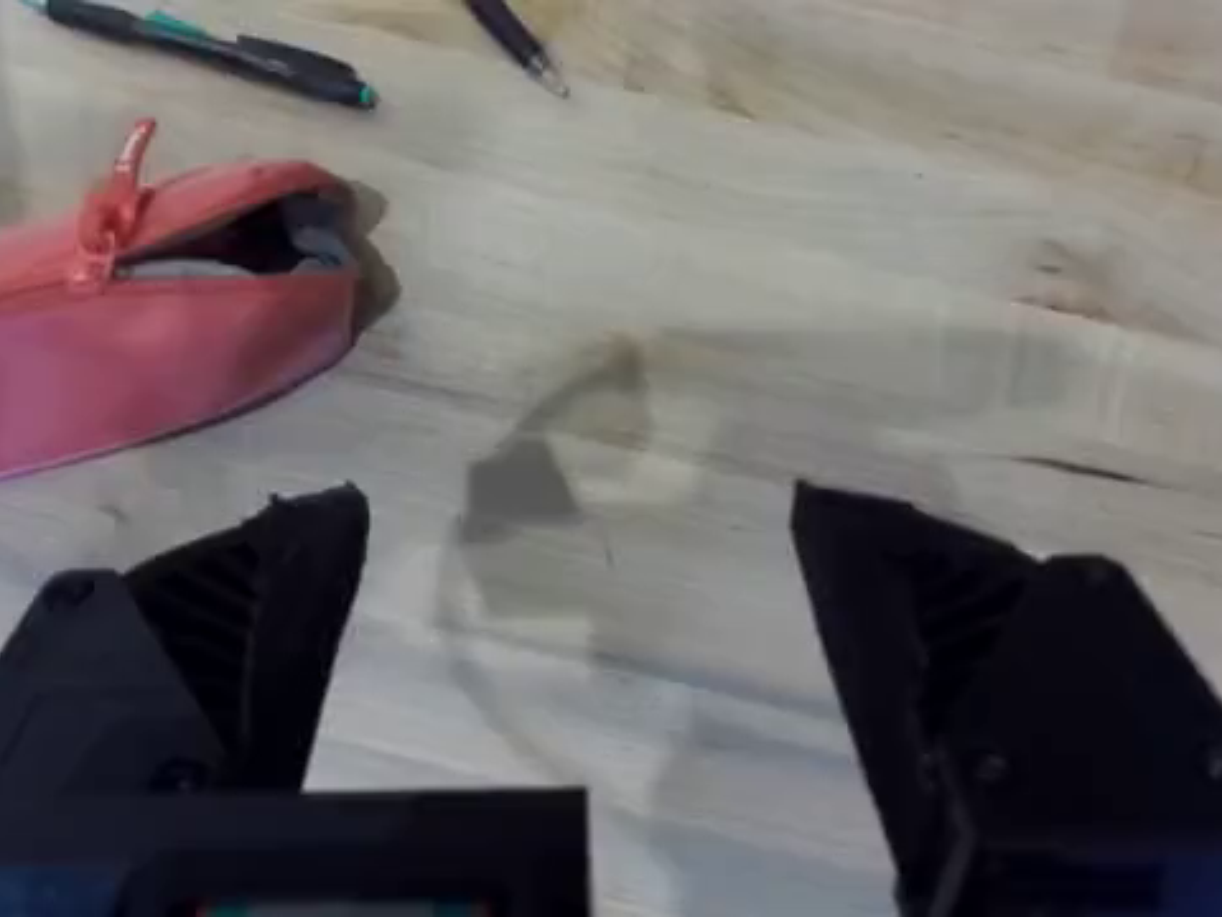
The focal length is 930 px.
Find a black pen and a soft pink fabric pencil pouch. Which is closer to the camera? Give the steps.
Black pen: pixel (260, 59), depth ≈ 36.2 cm
Soft pink fabric pencil pouch: pixel (131, 317), depth ≈ 29.6 cm
Comparison: 29.6 < 36.2
Answer: soft pink fabric pencil pouch
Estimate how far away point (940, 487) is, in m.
0.370
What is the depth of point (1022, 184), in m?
0.362
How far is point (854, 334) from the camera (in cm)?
36.7
